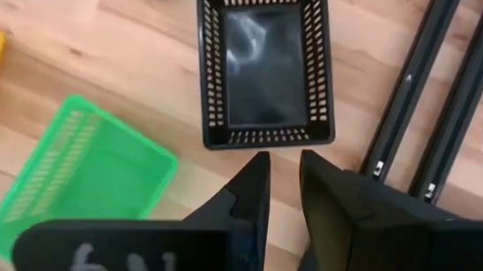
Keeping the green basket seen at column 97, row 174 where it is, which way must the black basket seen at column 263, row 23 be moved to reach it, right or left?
left

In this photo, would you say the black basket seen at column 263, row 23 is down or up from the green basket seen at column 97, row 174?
up

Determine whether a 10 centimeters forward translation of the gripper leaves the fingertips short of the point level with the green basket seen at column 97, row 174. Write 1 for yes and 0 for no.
1

